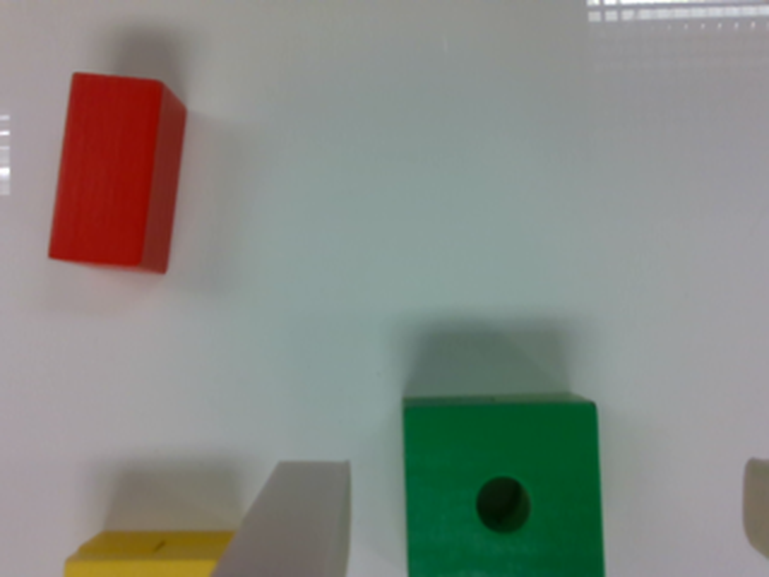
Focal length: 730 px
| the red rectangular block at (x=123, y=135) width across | 0.037 m |
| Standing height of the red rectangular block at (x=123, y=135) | 0.028 m |
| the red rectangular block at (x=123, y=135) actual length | 0.059 m |
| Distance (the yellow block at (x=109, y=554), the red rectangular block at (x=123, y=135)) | 0.131 m |
